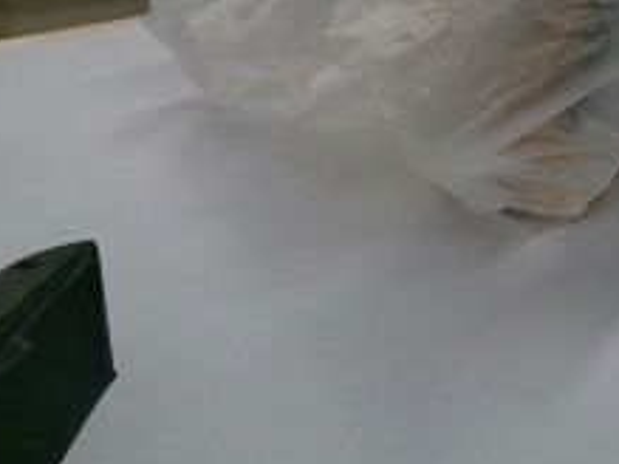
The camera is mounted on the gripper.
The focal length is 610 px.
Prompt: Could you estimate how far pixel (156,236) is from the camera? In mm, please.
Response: Around 253mm

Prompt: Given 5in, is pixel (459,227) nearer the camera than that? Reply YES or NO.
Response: NO

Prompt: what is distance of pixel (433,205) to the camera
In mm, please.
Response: Around 277mm

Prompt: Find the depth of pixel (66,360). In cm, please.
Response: Around 8.0cm

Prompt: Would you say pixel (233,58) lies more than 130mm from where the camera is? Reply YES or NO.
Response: YES

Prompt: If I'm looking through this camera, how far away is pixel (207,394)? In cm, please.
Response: Around 19.1cm

